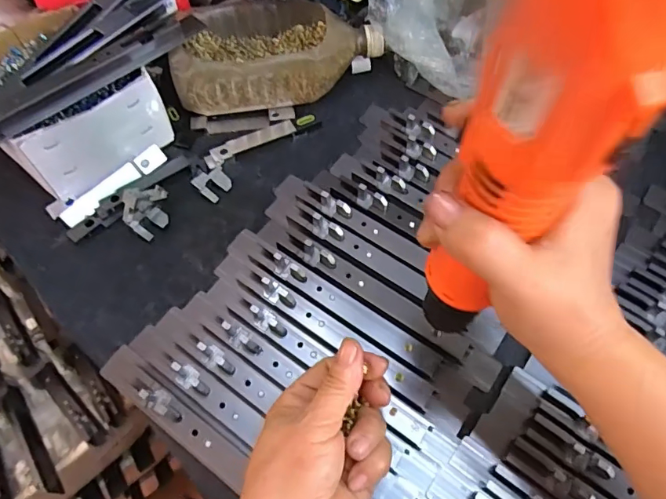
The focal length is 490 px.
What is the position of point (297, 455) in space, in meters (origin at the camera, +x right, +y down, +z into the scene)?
(-0.017, 0.102, 0.244)

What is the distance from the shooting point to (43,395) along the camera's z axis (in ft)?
2.292

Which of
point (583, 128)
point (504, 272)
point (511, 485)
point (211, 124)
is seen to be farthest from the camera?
point (211, 124)

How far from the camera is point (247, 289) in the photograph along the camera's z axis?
0.378 meters

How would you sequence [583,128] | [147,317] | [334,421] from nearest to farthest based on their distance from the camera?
1. [583,128]
2. [334,421]
3. [147,317]

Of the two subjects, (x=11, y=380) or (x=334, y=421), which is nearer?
(x=334, y=421)

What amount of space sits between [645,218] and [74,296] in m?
0.481

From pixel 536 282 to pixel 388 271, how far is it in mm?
194

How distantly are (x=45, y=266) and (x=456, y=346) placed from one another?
0.335 m

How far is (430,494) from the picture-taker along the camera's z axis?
1.020ft

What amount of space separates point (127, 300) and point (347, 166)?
21.8 centimetres

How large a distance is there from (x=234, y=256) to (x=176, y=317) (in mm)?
64

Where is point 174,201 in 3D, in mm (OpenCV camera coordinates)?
(-139, -43, 432)

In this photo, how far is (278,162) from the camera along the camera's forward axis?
18.17 inches

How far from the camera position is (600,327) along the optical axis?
0.209 m

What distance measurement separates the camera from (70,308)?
0.385 meters

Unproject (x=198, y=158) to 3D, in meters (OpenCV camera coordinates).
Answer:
(-0.125, -0.085, 0.454)

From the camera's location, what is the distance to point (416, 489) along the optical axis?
314 millimetres

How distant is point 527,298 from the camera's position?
0.192 m

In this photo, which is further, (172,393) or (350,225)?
(350,225)

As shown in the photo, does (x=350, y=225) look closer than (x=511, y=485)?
No

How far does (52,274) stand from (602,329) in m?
0.393

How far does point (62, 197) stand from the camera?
0.422m
